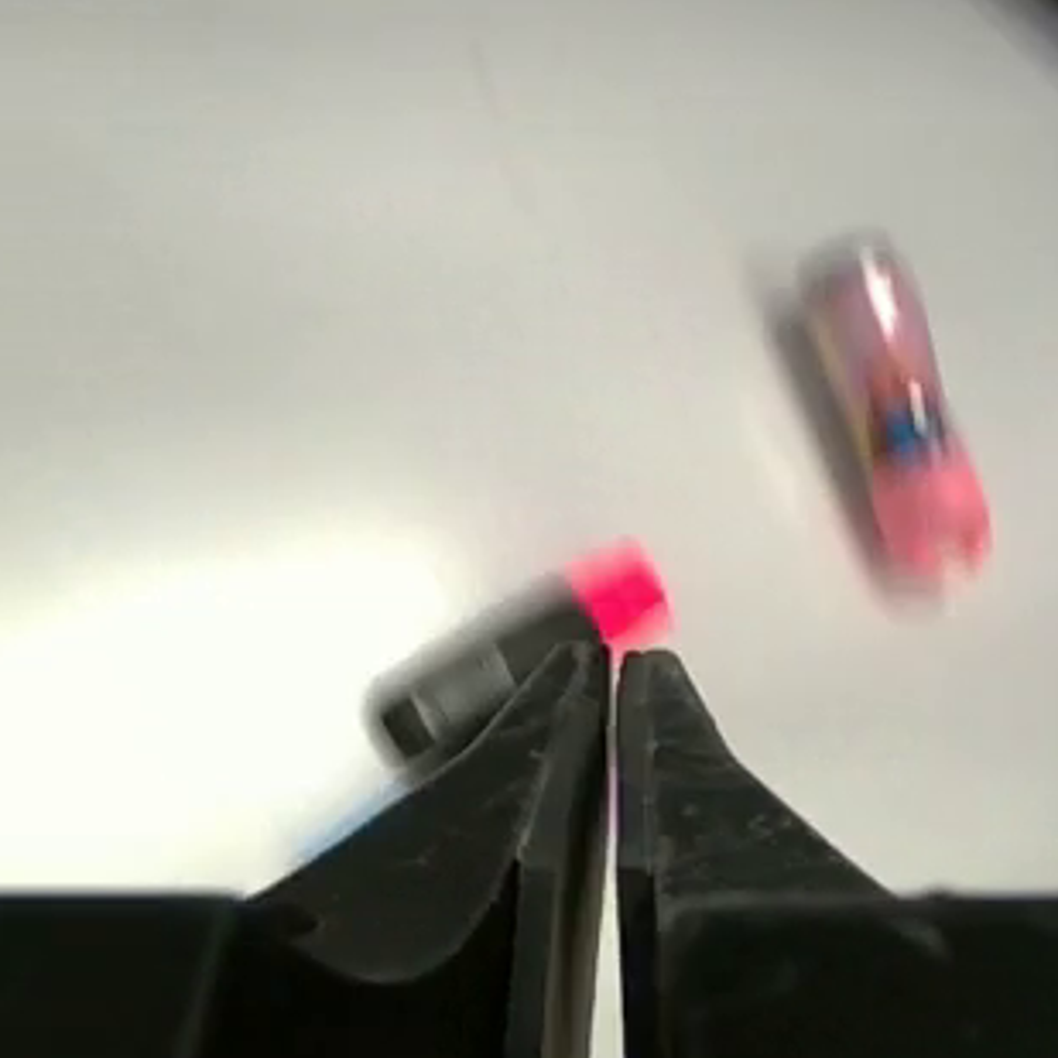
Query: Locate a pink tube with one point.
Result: 888,412
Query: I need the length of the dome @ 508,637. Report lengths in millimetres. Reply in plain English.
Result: I can't see the dome here.
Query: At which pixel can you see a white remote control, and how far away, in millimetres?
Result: This image doesn't seem to have a white remote control in it.
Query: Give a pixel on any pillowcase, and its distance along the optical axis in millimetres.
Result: No pillowcase in view, so I can't say.
